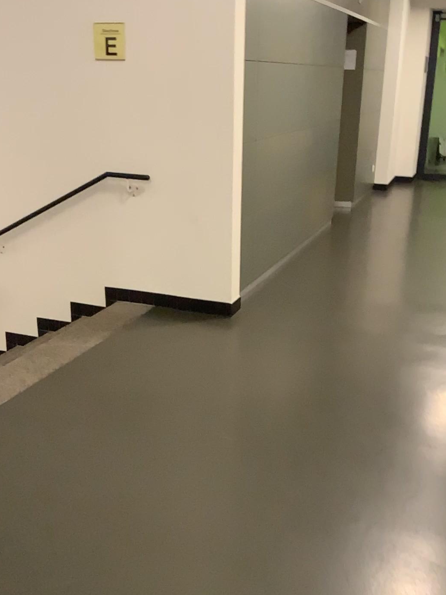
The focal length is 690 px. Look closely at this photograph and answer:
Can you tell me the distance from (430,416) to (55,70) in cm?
322

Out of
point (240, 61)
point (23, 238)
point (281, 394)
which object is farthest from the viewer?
point (23, 238)

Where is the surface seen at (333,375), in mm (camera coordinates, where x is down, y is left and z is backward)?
(414, -591, -3647)

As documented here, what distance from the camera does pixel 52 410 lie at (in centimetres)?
324

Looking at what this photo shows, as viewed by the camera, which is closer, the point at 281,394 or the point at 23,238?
the point at 281,394

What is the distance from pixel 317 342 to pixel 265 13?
2.27m

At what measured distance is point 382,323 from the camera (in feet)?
14.5

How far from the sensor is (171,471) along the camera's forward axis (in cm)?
273

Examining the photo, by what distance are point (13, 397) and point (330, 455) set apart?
157 cm

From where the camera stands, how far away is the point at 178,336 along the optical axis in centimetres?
421

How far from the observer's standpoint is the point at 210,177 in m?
4.37

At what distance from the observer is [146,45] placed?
4295 millimetres

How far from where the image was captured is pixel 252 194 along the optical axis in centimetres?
484

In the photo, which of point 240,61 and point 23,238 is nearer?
point 240,61

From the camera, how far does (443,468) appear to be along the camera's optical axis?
9.06 feet

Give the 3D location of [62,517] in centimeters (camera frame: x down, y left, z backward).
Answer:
(78, 57, -243)

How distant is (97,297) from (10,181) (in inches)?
40.4

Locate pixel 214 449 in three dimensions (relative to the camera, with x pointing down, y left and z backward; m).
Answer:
(0.65, 0.04, -2.90)

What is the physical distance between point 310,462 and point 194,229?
83.9 inches

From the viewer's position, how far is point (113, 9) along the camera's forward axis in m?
4.31

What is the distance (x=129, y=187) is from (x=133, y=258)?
49 centimetres

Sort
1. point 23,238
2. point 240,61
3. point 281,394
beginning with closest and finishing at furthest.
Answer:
1. point 281,394
2. point 240,61
3. point 23,238
